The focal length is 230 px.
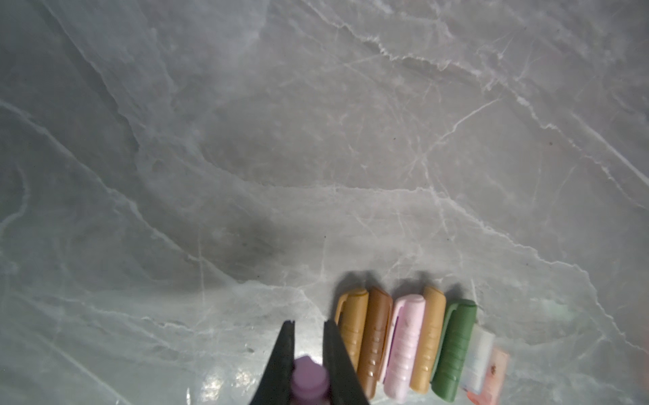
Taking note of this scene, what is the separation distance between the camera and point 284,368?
2.64 inches

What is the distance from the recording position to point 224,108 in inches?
4.94

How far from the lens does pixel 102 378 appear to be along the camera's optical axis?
116mm

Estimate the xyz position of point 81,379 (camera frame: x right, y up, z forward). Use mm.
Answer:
(-117, -83, 115)

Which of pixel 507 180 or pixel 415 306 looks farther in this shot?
pixel 507 180

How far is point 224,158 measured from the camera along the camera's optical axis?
0.126 meters

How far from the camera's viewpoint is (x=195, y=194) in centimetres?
12.3

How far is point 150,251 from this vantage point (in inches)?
4.71

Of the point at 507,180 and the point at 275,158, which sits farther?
the point at 507,180

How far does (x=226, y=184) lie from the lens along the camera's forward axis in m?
0.126

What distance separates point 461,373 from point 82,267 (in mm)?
222

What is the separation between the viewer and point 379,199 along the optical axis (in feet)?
0.465

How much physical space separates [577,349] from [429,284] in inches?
5.37

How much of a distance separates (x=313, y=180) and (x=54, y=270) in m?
0.137

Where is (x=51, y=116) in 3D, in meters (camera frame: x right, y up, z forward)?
(-0.128, 0.041, 0.111)

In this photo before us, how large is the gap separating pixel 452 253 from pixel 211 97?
174mm
